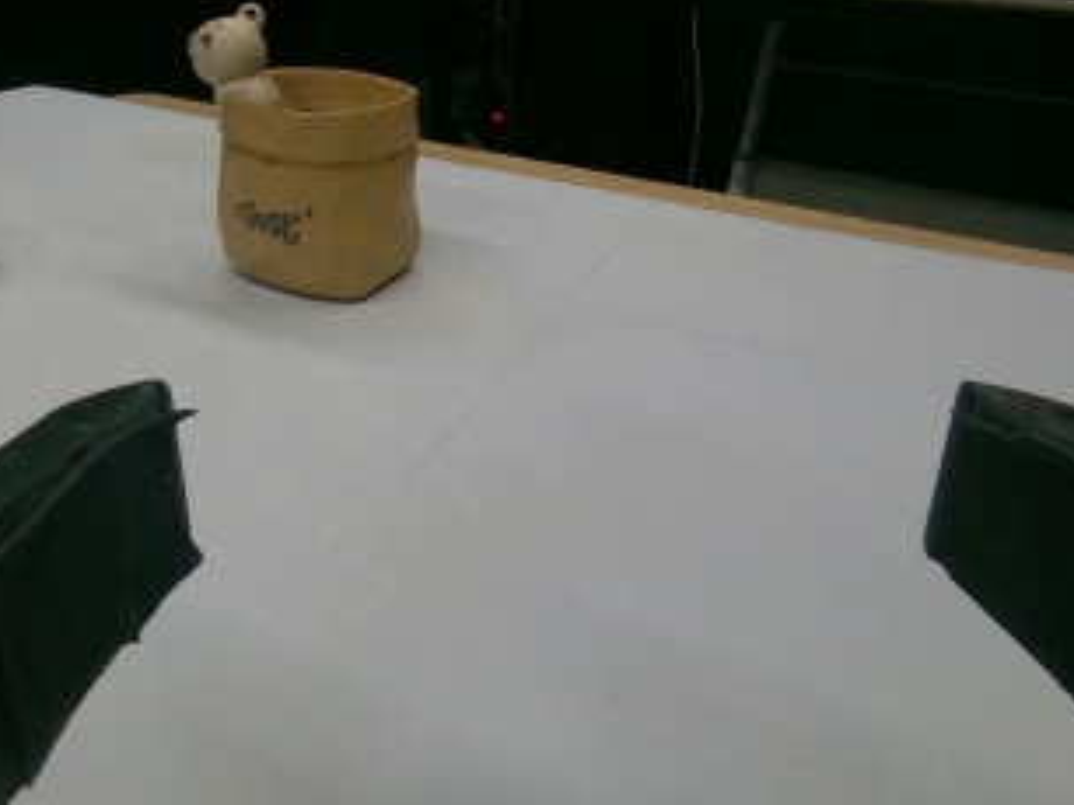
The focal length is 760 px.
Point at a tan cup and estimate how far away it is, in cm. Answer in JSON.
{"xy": [316, 201], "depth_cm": 28.8}
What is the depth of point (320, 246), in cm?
29.7
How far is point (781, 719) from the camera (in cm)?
16.1
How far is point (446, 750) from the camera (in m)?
0.151
